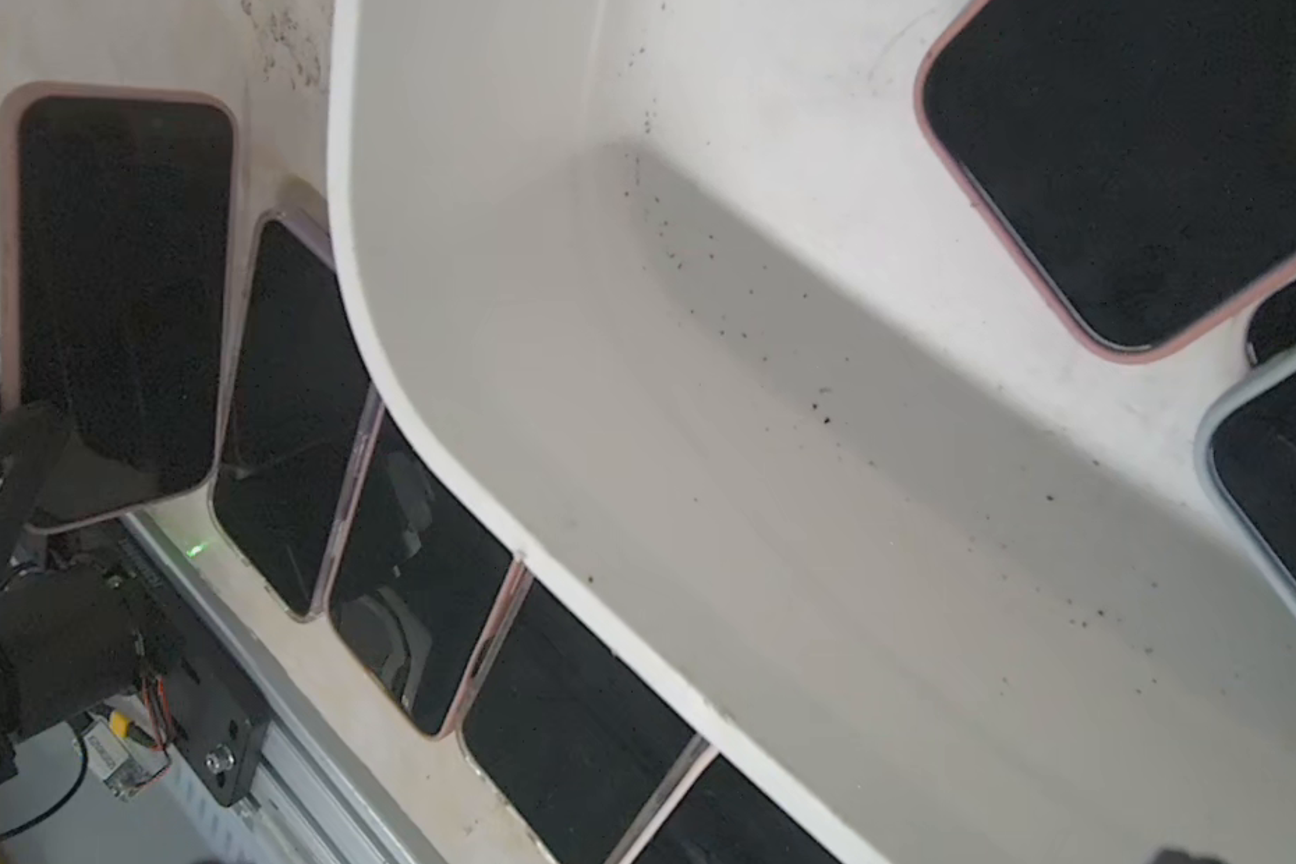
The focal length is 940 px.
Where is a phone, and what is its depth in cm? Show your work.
Location: (121, 163)
Endpoints: (114, 514), (121, 91)
Size in the image = sqrt((121 - 114)**2 + (514 - 91)**2) = 423 px
Actual size ~ 13.9 cm
Distance = focal length * actual size / size in the image = 940 * 13.9 / 423 = 30.9 cm
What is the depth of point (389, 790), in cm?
39.5
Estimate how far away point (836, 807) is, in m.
0.171
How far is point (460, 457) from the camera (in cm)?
20.9
